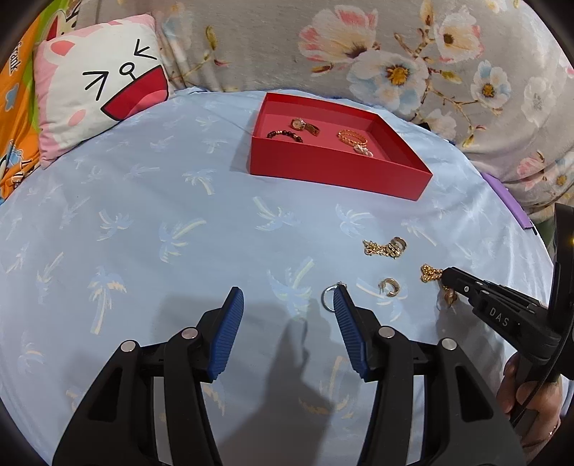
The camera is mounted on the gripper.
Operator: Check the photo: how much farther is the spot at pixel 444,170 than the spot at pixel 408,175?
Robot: About 13.5cm
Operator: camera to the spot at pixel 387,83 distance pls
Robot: About 43.6cm
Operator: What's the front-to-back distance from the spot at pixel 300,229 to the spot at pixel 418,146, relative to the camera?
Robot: About 21.4cm
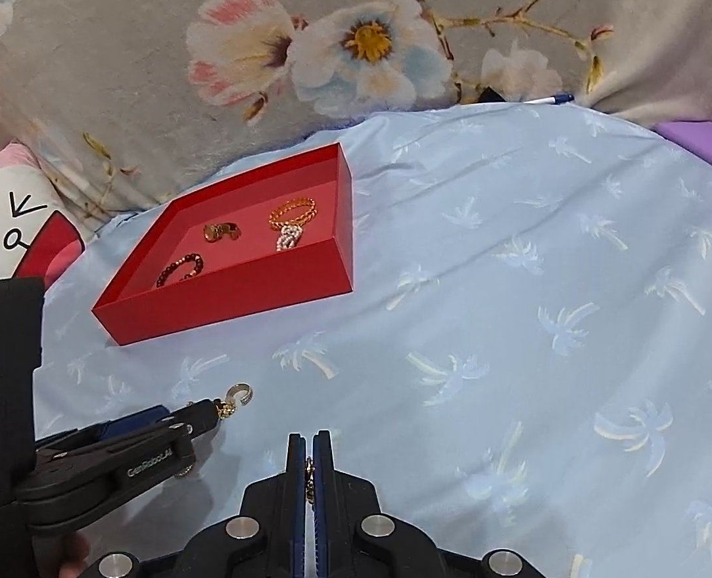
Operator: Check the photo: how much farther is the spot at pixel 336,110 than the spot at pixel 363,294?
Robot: About 27.2cm
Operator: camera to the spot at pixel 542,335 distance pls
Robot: About 22.8cm
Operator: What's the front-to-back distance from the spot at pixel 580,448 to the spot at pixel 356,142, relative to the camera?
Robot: About 34.6cm
